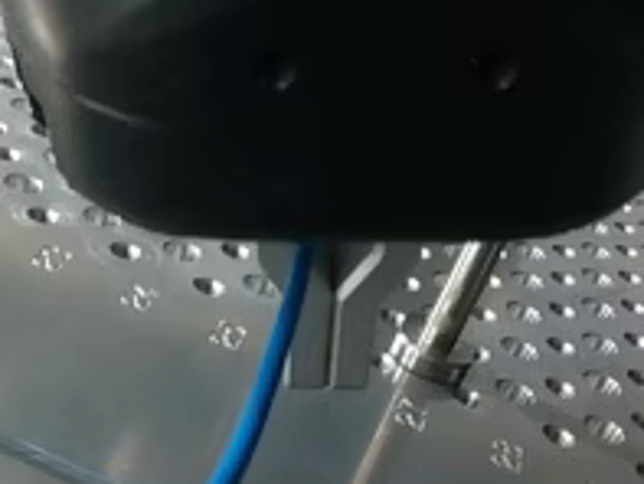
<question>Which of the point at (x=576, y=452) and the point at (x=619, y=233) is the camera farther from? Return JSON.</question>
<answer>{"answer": "point at (x=619, y=233)"}</answer>
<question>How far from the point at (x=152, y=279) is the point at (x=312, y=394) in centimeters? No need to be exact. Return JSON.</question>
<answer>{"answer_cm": 4}</answer>
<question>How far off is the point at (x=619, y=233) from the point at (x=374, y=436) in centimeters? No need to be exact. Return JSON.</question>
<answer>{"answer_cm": 17}</answer>
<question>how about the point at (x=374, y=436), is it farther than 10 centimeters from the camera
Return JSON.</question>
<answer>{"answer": true}</answer>
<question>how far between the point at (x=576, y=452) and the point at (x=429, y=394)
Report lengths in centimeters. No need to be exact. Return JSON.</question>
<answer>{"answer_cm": 3}</answer>
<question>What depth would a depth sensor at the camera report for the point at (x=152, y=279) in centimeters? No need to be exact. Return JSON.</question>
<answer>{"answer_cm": 21}</answer>
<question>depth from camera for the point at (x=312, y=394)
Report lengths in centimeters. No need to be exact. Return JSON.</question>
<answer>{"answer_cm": 19}</answer>
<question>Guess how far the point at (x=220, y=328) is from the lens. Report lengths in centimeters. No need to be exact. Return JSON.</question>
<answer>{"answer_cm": 20}</answer>
